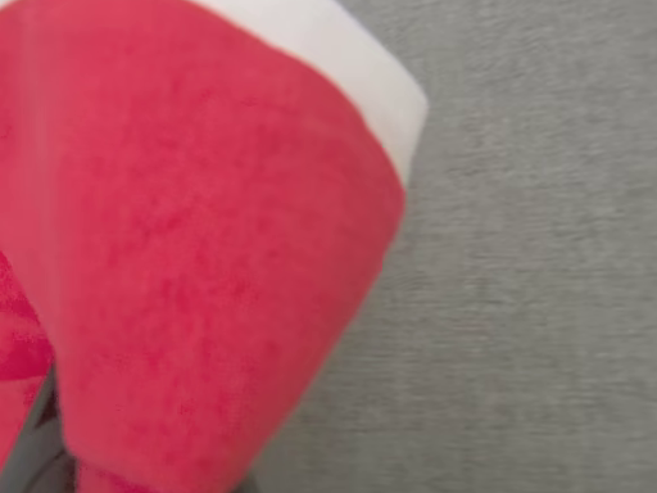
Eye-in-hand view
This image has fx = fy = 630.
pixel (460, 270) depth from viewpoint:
18 cm
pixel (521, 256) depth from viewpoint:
18 cm
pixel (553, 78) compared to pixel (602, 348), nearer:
Pixel (602, 348)
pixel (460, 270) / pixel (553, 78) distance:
7 cm
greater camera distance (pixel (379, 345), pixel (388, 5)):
Pixel (388, 5)
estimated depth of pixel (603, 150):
19 cm
